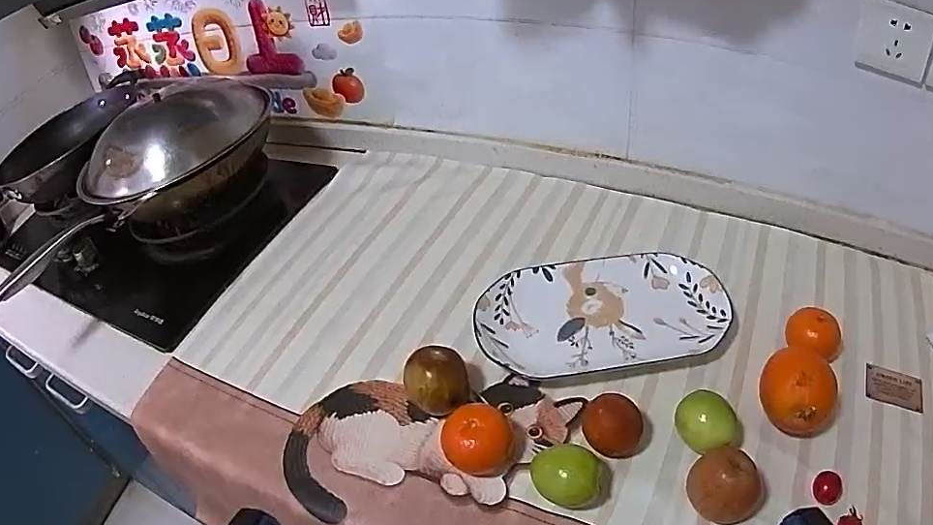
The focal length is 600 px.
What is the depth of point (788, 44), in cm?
57.1
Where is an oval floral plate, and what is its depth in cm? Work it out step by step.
Pixel: (586, 316)
Opposite edges: (475, 331), (728, 298)
Apparent size = sqrt((728 - 475)**2 + (331 - 298)**2) = 255 px
True size ~ 27.8 cm
Depth = focal length * true size / apparent size = 600 * 27.8 / 255 = 65.4 cm
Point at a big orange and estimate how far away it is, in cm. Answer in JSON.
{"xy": [796, 377], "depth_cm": 50.3}
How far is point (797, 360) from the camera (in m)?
0.514
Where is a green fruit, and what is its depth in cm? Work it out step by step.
Pixel: (564, 474)
Opposite edges: (530, 476), (601, 476)
Apparent size = 601 - 530 = 71 px
True size ~ 5.9 cm
Depth = focal length * true size / apparent size = 600 * 5.9 / 71 = 49.9 cm
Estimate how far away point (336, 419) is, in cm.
57.3
